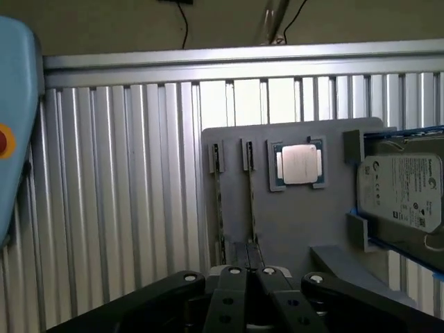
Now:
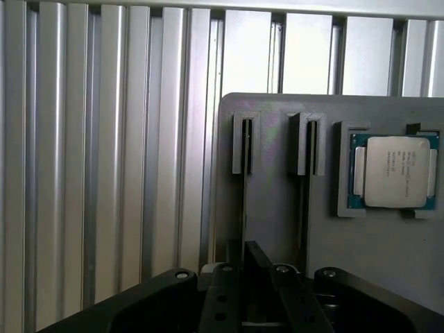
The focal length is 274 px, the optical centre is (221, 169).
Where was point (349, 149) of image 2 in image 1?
[273, 154]
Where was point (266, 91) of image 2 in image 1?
[226, 125]
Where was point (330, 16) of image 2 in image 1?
[258, 80]
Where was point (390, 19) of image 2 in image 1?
[292, 78]
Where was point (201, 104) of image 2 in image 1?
[190, 135]
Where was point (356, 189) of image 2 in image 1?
[278, 175]
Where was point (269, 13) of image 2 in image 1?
[224, 81]
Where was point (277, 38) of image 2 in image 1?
[230, 94]
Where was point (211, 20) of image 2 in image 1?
[192, 87]
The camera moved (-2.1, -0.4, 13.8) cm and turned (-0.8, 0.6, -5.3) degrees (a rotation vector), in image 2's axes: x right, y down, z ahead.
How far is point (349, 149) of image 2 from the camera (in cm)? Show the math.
In image 1: (273, 154)
Lens distortion: small
With the camera's turn undone = (273, 154) rotated by (0.8, -0.6, 5.3) degrees = (271, 155)
Disparity in x = 271 − 349 = -78 px
Pixels from centre = 271 − 221 = 50 px
Depth = (focal length × move right − pixels from centre × move ahead) / disparity = (274 × (-2.1) − 50 × 13.8) / (-78) = (-575.4 − 690) / (-78) = -1265.4 / (-78) = 16.2 cm
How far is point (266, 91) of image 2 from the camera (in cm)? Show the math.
In image 1: (226, 125)
Lens distortion: small
With the camera's turn undone = (226, 125) rotated by (0.8, -0.6, 5.3) degrees = (227, 122)
Disparity in x = 227 − 266 = -39 px
Pixels from centre = 227 − 221 = 6 px
Depth = (focal length × move right − pixels from centre × move ahead) / disparity = (274 × (-2.1) − 6 × 13.8) / (-39) = (-575.4 − 82.8) / (-39) = -658.2 / (-39) = 16.9 cm
